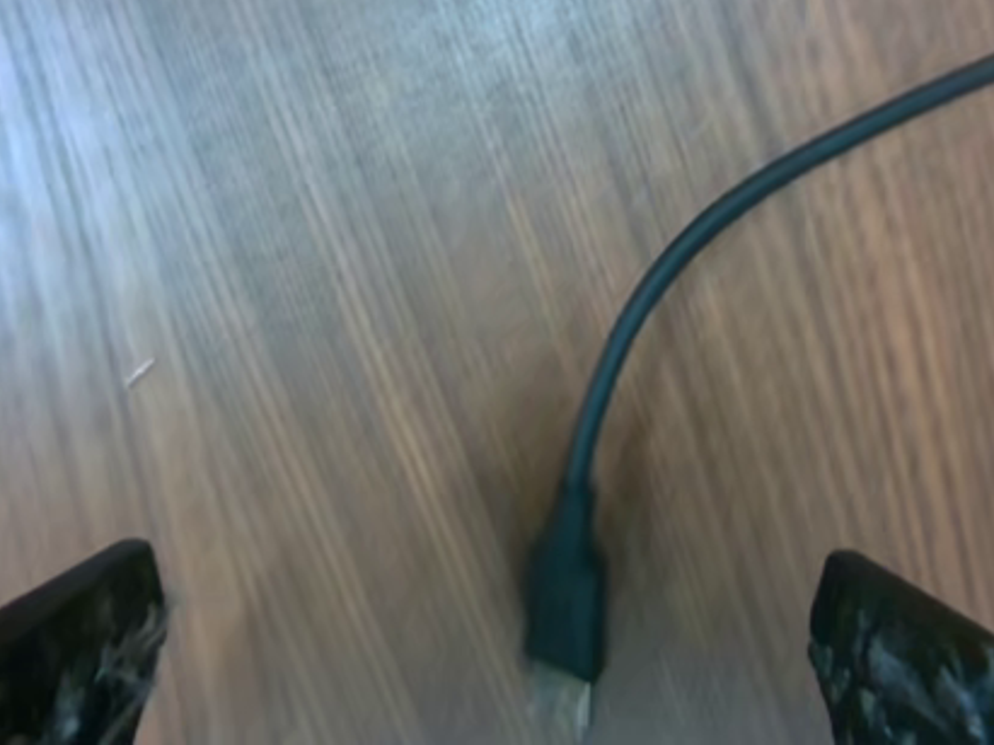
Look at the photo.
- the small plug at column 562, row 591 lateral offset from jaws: right by 0.013 metres
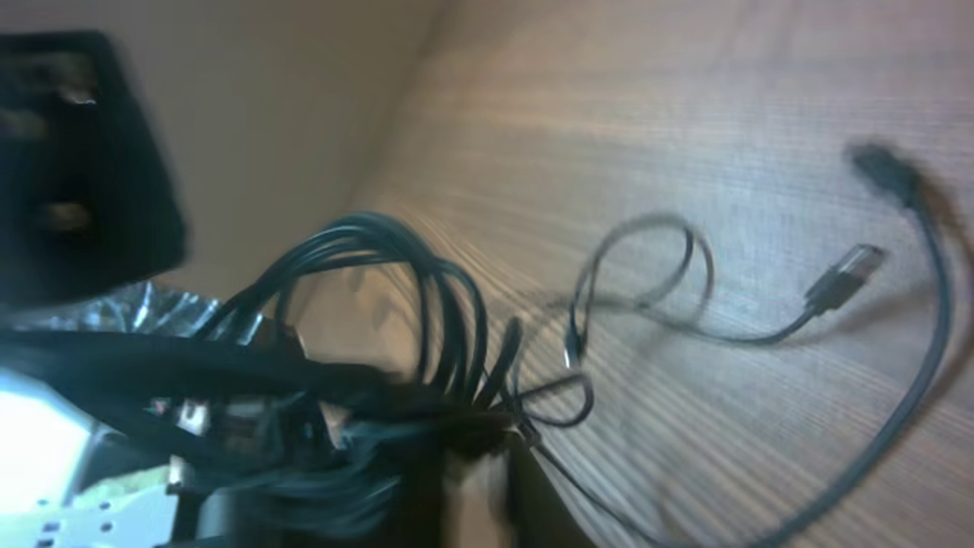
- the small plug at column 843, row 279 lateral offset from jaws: right by 0.155 metres
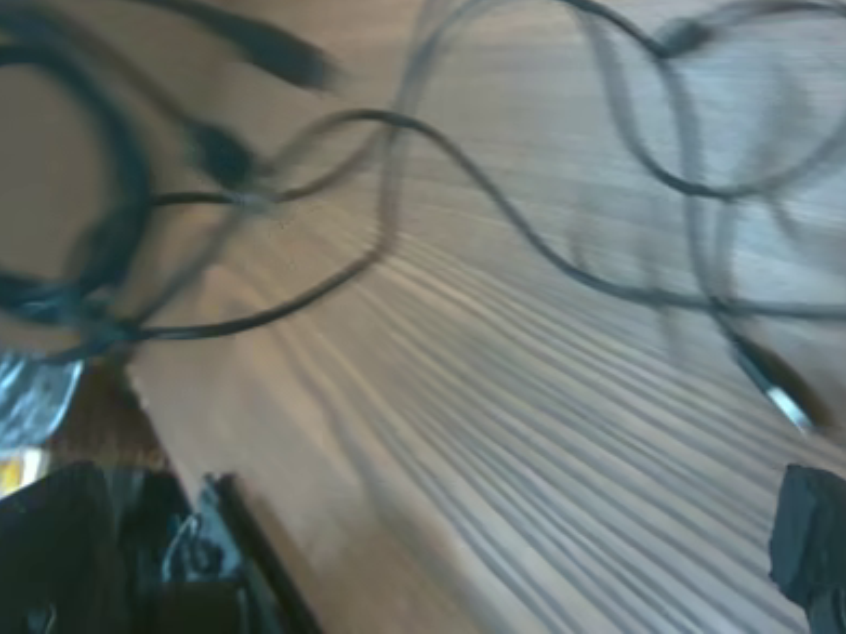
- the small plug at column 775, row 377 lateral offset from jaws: right by 0.102 metres
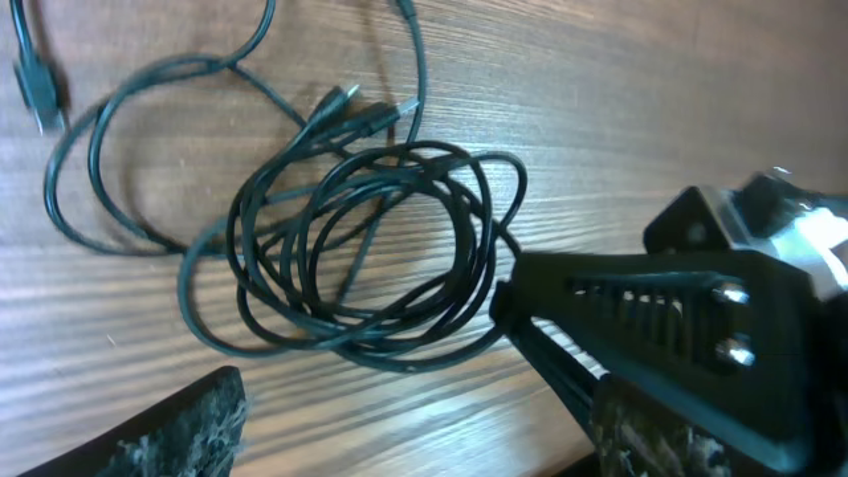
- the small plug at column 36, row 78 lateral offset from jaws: left by 0.141 metres
